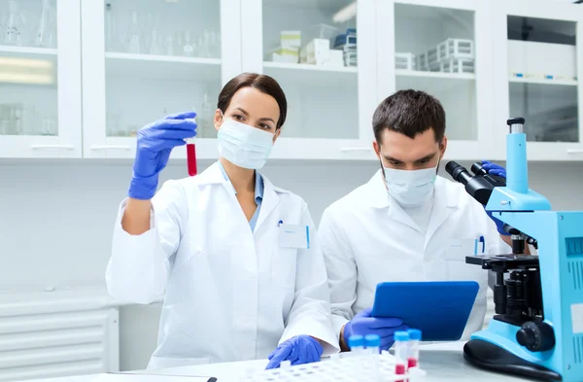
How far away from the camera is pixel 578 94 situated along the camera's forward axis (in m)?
2.62

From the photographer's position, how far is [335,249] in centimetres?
151

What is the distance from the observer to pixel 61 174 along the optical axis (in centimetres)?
214

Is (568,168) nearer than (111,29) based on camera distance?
No

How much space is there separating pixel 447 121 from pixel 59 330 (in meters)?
1.96

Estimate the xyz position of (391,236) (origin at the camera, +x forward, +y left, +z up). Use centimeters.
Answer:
(152, -31, -14)

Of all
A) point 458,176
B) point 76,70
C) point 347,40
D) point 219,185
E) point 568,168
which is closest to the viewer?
point 458,176

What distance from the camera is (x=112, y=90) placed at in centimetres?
196

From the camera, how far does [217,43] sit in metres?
2.08

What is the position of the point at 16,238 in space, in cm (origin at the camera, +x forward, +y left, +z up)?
(209, 117, -20)

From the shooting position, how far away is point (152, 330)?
2156 mm

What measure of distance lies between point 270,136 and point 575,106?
2.04m

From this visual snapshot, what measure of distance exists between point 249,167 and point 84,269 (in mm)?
1210

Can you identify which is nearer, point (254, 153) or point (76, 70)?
point (254, 153)

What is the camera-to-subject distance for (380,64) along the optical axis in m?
2.24

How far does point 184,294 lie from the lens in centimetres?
128

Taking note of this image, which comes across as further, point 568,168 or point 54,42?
point 568,168

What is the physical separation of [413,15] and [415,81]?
0.31 meters

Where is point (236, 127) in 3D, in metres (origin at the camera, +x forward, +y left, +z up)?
(1.34, 0.15, 0.17)

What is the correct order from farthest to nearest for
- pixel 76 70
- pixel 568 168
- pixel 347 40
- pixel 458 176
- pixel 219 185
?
pixel 568 168, pixel 347 40, pixel 76 70, pixel 219 185, pixel 458 176

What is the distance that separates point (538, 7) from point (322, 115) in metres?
1.30

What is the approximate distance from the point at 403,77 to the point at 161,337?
1.62 m

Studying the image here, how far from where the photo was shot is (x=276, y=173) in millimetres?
2443
